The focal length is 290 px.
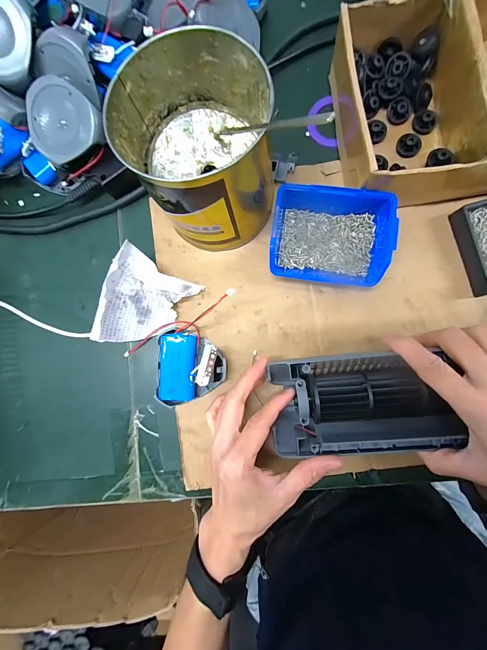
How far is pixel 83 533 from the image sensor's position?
807 millimetres

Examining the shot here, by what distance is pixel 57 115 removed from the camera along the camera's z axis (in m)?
0.290

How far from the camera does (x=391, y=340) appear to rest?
0.241 metres

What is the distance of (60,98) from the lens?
0.925 feet

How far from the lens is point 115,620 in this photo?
1.614 feet

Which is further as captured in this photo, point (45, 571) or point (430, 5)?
point (45, 571)

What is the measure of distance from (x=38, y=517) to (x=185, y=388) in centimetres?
79.2

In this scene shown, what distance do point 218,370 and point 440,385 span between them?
0.610 feet

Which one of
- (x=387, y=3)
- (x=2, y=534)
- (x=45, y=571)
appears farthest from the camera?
(x=2, y=534)

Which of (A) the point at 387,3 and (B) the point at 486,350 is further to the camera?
(A) the point at 387,3

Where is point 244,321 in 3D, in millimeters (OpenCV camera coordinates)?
(1, -3, 308)

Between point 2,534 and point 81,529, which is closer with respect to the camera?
point 2,534

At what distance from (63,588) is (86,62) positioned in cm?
83.2

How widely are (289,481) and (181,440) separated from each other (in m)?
0.123

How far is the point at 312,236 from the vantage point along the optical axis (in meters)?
0.297

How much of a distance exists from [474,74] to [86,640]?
126.7cm

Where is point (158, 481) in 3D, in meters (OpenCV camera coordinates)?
(-0.091, 0.167, 0.305)

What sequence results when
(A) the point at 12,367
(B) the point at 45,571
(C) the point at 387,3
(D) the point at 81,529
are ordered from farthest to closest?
(D) the point at 81,529 → (B) the point at 45,571 → (A) the point at 12,367 → (C) the point at 387,3

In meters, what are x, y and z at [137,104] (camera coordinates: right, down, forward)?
(-0.089, -0.184, 0.238)

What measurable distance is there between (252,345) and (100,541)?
904mm

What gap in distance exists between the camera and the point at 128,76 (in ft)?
0.718

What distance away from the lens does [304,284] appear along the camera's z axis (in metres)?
0.306

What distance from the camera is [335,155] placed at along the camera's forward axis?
31.6 centimetres
